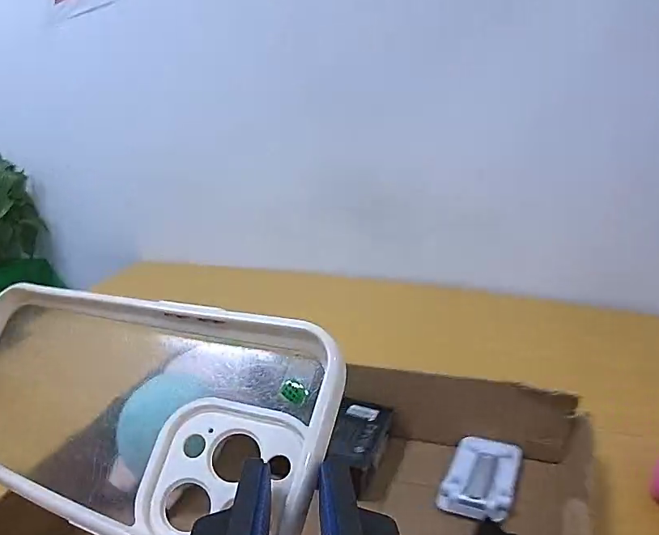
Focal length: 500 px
Comparing the spot at pixel column 108, row 418 and the spot at pixel column 451, row 239, the smaller distance from the camera belongs to the spot at pixel column 108, row 418.
The picture puts the spot at pixel column 540, row 363 at a depth of 0.649 m.
The estimated depth of the spot at pixel column 187, row 264 from the camera is 1.106 m.
The depth gap between the spot at pixel column 360, row 190 and the farther spot at pixel column 176, row 221 is 0.150 m.
From the lens, the spot at pixel column 312, row 206 is about 0.968 m away.
Between the spot at pixel column 176, row 221 and the spot at pixel column 312, row 206, the distance is 0.324 m.
